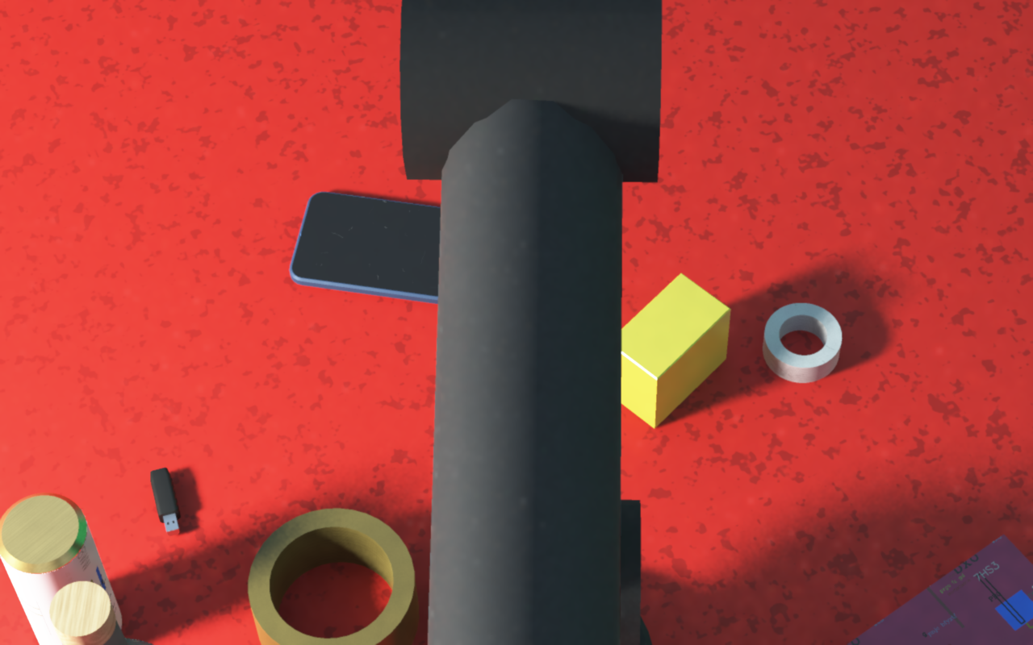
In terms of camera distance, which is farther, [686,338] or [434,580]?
[686,338]

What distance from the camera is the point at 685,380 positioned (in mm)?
1555

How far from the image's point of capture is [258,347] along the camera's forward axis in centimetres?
160.7

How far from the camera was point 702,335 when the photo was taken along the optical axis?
1.530m

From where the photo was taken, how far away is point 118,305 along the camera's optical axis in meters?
1.628

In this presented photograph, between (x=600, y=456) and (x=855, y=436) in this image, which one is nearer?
(x=600, y=456)

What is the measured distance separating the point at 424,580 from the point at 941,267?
420 millimetres

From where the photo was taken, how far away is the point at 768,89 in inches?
67.57

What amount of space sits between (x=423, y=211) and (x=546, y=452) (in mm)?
736

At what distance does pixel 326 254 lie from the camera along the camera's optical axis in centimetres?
163.7

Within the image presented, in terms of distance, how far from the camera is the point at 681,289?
1549mm

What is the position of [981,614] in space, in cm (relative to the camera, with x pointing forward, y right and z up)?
(147.1, 28.7, -18.0)

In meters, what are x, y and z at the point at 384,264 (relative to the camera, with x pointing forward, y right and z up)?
(1.631, -0.090, 0.040)

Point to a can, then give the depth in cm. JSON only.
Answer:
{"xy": [49, 555], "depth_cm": 137.4}

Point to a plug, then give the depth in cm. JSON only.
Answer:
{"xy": [165, 500], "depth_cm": 153.0}

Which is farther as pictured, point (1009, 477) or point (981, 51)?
point (981, 51)

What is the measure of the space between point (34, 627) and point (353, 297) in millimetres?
324

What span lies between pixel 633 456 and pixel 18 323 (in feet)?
1.408

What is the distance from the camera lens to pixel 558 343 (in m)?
0.949
